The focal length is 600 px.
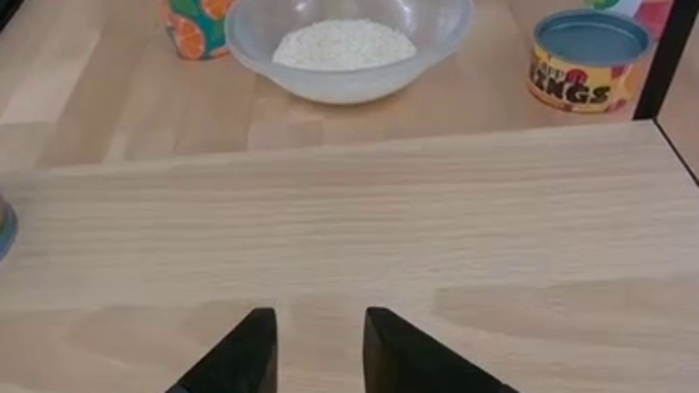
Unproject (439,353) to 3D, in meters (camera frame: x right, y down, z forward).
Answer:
(0.013, 0.023, 0.087)

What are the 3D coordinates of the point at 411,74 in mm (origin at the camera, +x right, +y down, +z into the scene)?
(34, -70, 356)

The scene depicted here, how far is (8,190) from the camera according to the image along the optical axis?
0.927 ft

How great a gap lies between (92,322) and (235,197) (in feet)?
0.283

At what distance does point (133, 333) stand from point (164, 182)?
0.088 metres

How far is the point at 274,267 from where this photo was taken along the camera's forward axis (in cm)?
24.3

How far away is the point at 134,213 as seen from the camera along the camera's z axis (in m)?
0.268

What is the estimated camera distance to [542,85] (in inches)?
15.26

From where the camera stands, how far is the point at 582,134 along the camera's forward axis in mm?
297

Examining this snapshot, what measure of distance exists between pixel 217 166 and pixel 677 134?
0.855 ft

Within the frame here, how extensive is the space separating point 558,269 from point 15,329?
0.710 ft

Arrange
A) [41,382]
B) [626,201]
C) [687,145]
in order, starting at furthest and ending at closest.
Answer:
1. [687,145]
2. [626,201]
3. [41,382]

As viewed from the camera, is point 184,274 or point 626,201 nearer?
point 184,274

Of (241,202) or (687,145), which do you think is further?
(687,145)

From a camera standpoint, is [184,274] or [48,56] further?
[48,56]

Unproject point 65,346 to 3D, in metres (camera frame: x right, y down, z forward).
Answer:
(-0.111, 0.058, 0.216)

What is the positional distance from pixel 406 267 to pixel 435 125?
0.518 ft

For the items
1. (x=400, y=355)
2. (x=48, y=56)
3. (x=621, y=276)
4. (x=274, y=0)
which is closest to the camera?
(x=400, y=355)

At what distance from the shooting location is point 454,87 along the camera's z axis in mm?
410

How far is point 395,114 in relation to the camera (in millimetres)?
389

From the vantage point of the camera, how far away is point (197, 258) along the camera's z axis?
0.247 meters

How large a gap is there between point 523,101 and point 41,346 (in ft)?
1.026

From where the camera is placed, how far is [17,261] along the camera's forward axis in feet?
0.814
